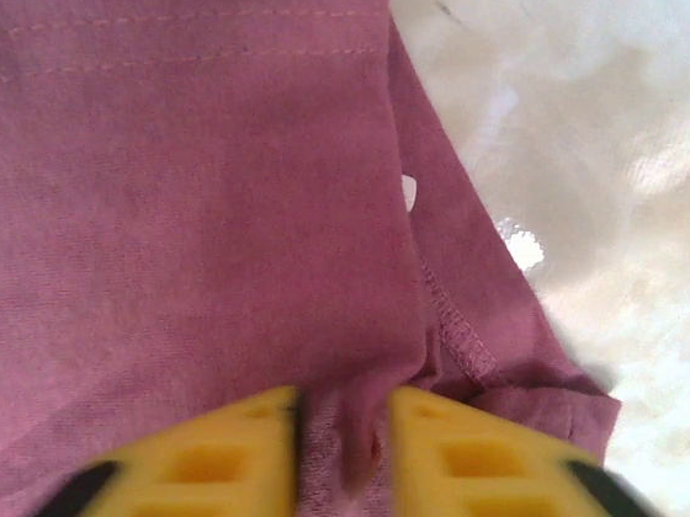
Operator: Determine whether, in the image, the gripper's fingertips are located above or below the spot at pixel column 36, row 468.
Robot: above
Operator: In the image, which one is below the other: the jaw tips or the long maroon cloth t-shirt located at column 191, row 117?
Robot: the jaw tips
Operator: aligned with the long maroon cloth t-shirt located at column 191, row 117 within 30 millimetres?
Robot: no
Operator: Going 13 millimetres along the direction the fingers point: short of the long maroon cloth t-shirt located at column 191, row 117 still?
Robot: yes
